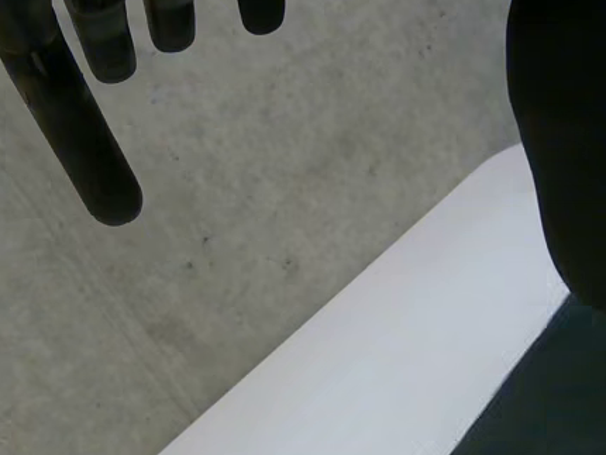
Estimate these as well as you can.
how far is the spot at pixel x=348, y=24 from the spot at pixel x=467, y=273 in real life
(in inches) Tell me briefly.
distance from the spot at pixel x=467, y=273 to the spot at pixel x=348, y=24 is roughly 18.4 inches
how far is the spot at pixel x=424, y=297 from the spot at pixel x=564, y=292 in real life
(in inches) Tell me briefly.
distance from the spot at pixel x=564, y=292 to the spot at pixel x=424, y=297 is roughly 6.5 inches
how far is the spot at pixel x=198, y=290 from the spot at pixel x=446, y=223 in real life
(in inches) Tell me briefly.
distance from the spot at pixel x=446, y=223 to the spot at pixel x=198, y=290 is roughly 13.6 inches
depth from camera for the spot at pixel x=436, y=428
(in inches) Tell me briefly.
The spot at pixel x=436, y=428 is at a depth of 14.3 inches.
